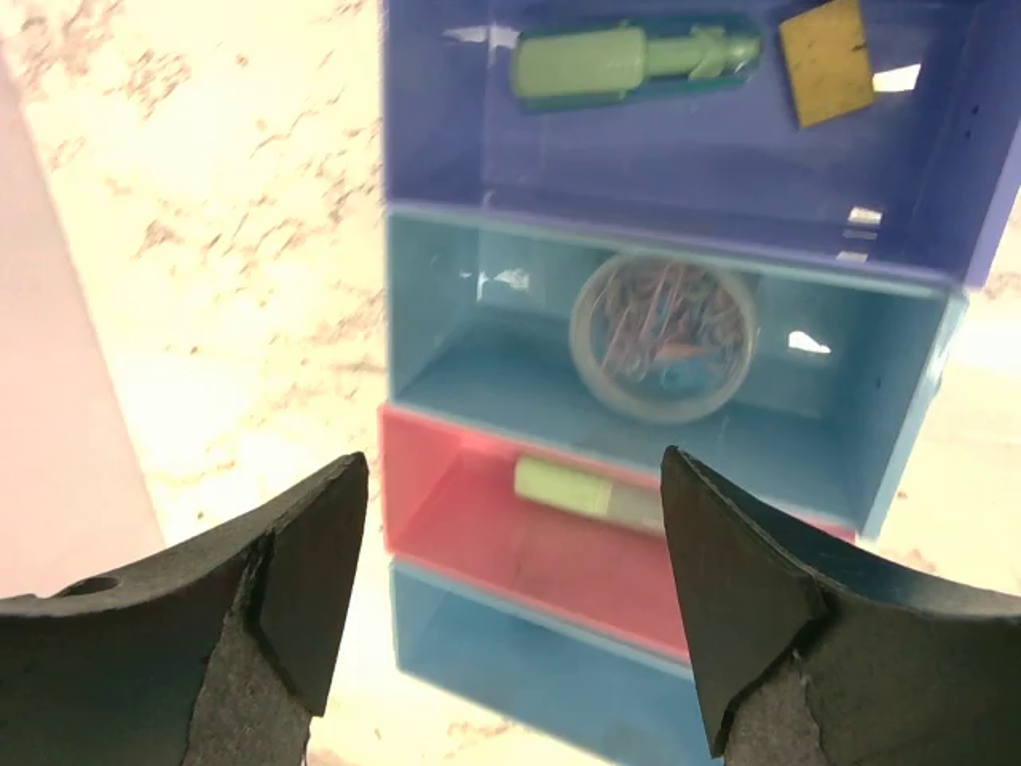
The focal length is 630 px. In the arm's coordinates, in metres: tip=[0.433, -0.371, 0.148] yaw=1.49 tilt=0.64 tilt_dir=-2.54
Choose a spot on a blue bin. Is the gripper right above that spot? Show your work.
Blue bin: at (898, 187)
Spot straight below the gripper: (617, 353)
Gap right in the image ≈ 0.081 m
Gap up in the image ≈ 0.056 m
Image right, in the arm's axes = (cos(yaw), sin(yaw)) = (cos(1.49), sin(1.49)) = (0.081, 0.997)
Image up, in the arm's axes = (-sin(yaw), cos(yaw)) = (-0.997, 0.081)
Move = gap right × image right + gap up × image up = 0.081 × (0.081, 0.997) + 0.056 × (-0.997, 0.081) = (-0.049, 0.085) m
New position = tip + move = (0.433, -0.371) + (-0.049, 0.085) = (0.384, -0.286) m
Distance to move = √((-0.049)² + 0.085²) = 0.098 m
Lined up (within 0.02 m)? 0.098 ≥ 0.02, so no
